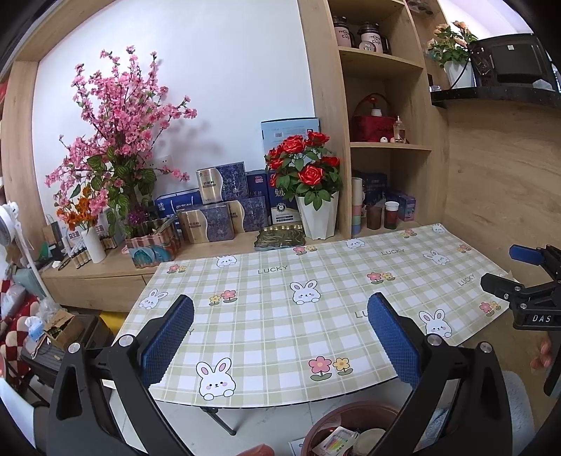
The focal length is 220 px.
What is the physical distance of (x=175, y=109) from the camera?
757mm

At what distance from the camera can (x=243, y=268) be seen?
685 millimetres

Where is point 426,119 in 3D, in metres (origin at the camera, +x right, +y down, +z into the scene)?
(0.641, -0.497, 0.678)

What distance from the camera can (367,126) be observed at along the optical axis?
866mm

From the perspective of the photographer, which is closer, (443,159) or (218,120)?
(443,159)

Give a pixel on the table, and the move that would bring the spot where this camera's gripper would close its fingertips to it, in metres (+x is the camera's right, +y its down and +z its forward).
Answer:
(266, 315), offset (-0.029, 0.160, 0.355)

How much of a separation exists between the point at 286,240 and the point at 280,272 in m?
0.262

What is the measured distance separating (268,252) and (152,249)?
48.4 cm

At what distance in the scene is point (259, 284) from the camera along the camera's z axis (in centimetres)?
60.3

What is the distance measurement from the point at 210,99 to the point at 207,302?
0.945 m

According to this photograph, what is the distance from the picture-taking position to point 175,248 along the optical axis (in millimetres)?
893

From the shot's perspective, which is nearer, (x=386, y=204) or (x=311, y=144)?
(x=311, y=144)

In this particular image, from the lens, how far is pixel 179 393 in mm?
290

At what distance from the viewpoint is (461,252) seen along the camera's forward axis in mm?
587

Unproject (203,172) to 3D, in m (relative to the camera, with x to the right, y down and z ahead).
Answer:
(-0.325, -0.263, 0.873)

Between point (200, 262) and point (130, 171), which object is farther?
point (130, 171)

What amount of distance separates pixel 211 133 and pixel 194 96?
0.764 ft

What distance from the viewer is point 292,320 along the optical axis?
46.3 cm
